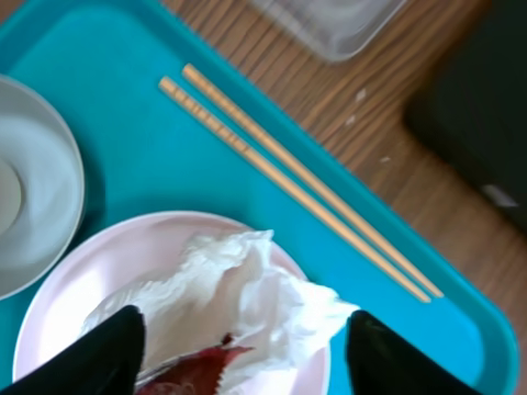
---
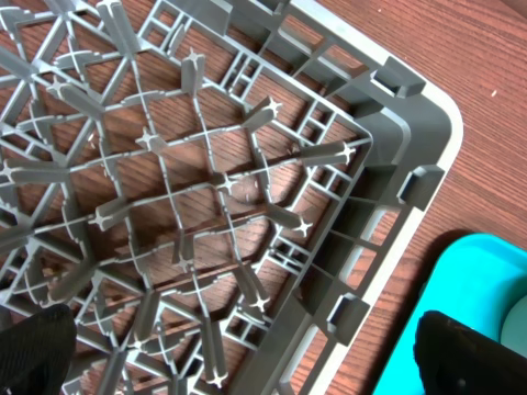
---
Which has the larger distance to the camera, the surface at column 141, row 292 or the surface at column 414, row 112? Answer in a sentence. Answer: Measured from the camera, the farther of the surface at column 141, row 292 and the surface at column 414, row 112 is the surface at column 141, row 292.
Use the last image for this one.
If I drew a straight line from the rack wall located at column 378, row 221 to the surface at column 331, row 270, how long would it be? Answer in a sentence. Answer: distance from the rack wall located at column 378, row 221 to the surface at column 331, row 270 is roughly 0.050 meters
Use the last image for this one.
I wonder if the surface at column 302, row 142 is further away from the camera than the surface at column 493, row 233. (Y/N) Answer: N
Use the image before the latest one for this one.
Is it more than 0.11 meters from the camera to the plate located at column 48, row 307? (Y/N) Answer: Y
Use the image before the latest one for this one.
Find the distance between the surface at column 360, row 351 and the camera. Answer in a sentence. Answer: The distance between the lens and the surface at column 360, row 351 is 0.087 meters.
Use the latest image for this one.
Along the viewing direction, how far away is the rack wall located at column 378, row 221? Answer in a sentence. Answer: In camera coordinates, the rack wall located at column 378, row 221 has a depth of 0.261 meters.
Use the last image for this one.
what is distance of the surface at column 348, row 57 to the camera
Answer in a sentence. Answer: The surface at column 348, row 57 appears at a camera distance of 0.246 meters.
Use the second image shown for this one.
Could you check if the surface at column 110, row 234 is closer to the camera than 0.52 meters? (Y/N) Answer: Y
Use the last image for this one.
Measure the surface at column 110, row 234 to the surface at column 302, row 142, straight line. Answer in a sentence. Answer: The distance separating the surface at column 110, row 234 and the surface at column 302, row 142 is roughly 0.171 meters.
